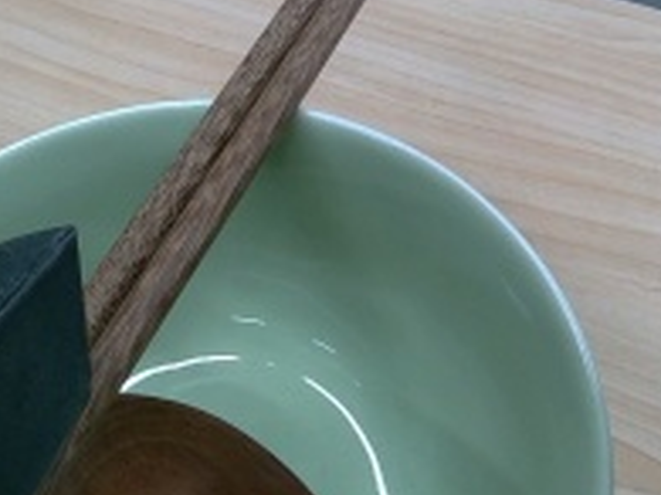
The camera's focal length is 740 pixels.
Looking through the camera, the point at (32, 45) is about 0.256 meters away.
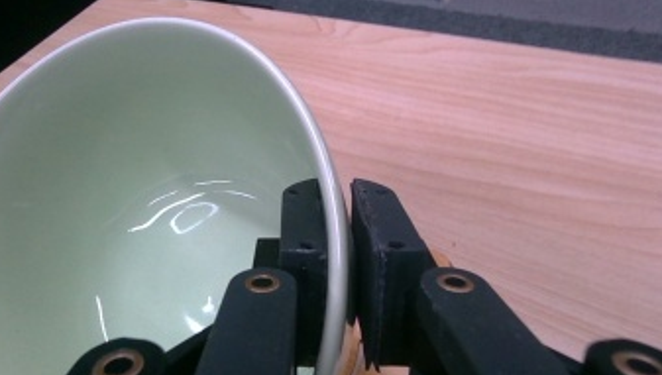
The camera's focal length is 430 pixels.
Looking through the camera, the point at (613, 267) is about 0.189 meters away.
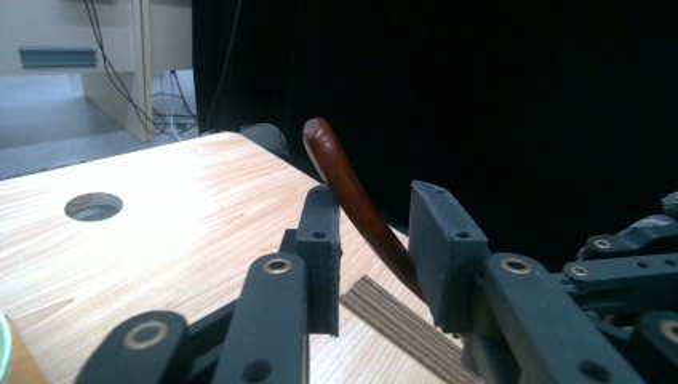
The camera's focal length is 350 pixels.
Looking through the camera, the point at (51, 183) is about 0.368 meters away.
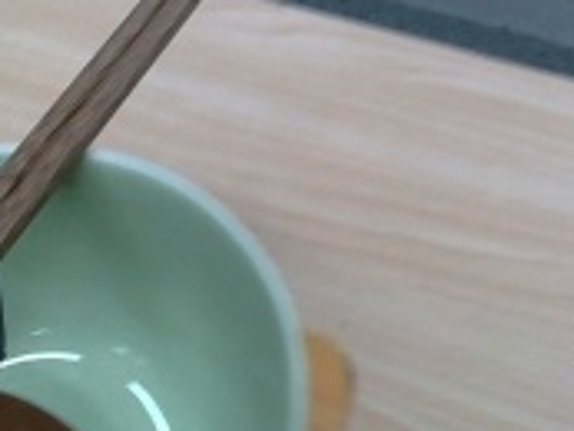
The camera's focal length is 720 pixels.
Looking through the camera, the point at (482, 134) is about 0.295 meters away.
